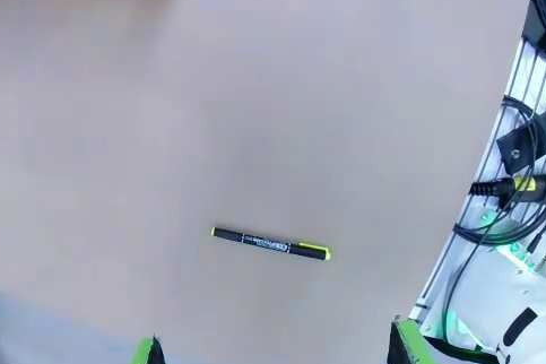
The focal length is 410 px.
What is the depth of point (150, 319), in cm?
49.1
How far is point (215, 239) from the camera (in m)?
0.453
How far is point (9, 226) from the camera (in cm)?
45.8
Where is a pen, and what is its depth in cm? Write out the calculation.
Location: (270, 244)
Edges: (210, 232), (330, 254)
Size in the image = √((330 - 210)² + (254 - 232)²) = 122 px
Actual size ≈ 13.5 cm
Distance from the camera = focal length · actual size / size in the image = 410 · 13.5 / 122 = 45.4 cm
